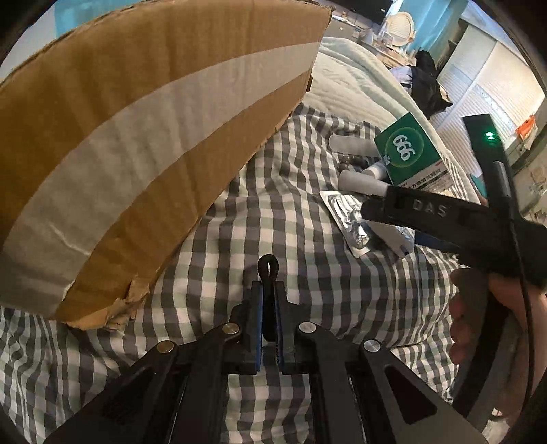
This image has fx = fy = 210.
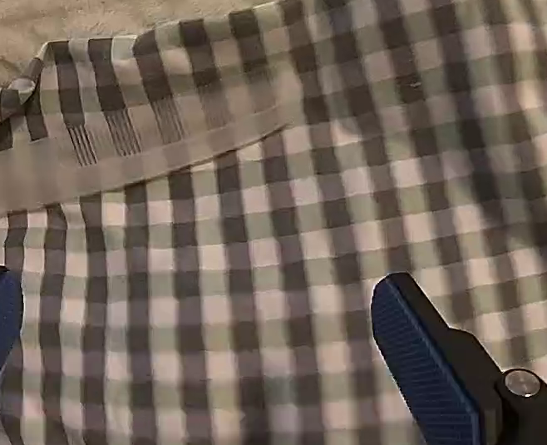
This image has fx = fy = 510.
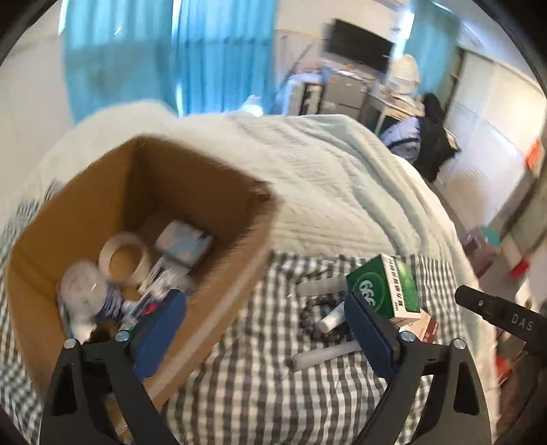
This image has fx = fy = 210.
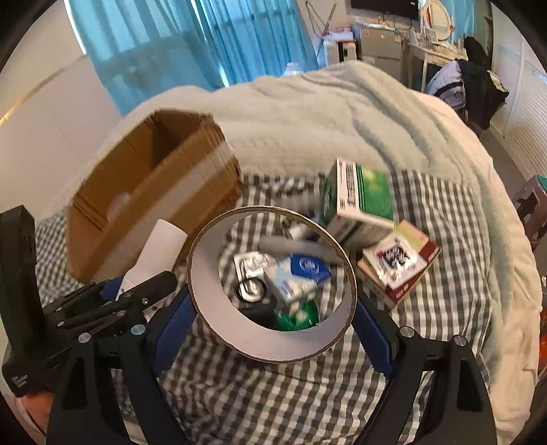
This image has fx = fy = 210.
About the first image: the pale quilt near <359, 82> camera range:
37.2cm.
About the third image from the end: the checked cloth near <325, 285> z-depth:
17.3cm.
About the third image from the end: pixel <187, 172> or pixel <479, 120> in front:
Pixel <479, 120>.
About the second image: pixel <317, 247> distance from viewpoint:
17.7cm.
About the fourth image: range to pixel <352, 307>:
9.0cm.
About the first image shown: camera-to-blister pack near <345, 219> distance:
18.2cm.
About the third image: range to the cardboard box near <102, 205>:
21.6cm.
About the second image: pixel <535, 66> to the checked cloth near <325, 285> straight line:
10.6cm.
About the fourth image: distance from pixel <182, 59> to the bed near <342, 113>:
158.6cm.
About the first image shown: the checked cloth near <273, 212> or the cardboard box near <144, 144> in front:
The cardboard box.
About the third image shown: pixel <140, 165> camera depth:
24.7cm.
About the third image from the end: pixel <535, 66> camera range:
15.9cm.
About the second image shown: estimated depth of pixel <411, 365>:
10.0cm.
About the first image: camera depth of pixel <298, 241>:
15.5cm.
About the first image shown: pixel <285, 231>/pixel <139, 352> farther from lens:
Pixel <285, 231>.
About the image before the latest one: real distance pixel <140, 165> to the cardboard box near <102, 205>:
7.9cm.
